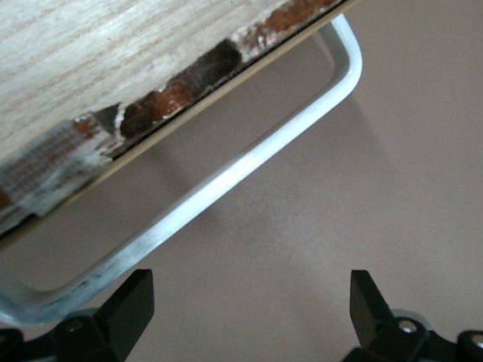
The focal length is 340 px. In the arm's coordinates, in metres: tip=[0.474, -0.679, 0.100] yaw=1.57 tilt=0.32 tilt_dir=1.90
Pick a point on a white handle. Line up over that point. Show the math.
White handle: at (18, 305)
Spot straight below the gripper: (218, 240)
Gap right in the image ≈ -0.085 m
Gap up in the image ≈ 0.016 m, after correcting for the viewing angle (in raw pixels, the point is below the landing spot)
Image right, in the arm's axes = (cos(yaw), sin(yaw)) = (cos(1.57), sin(1.57)) = (0.001, 1.000)
Image up, in the arm's axes = (-sin(yaw), cos(yaw)) = (-1.000, 0.001)
Move = gap right · image right + gap up · image up = -0.085 · (0.001, 1.000) + 0.016 · (-1.000, 0.001) = (-0.016, -0.085) m
Target = tip + move = (0.474, -0.679) + (-0.016, -0.085) = (0.458, -0.764) m
Length of the move = √((-0.016)² + (-0.085)²) = 0.086 m
Lined up already (within 0.02 m)? 0.086 ≥ 0.02, so no
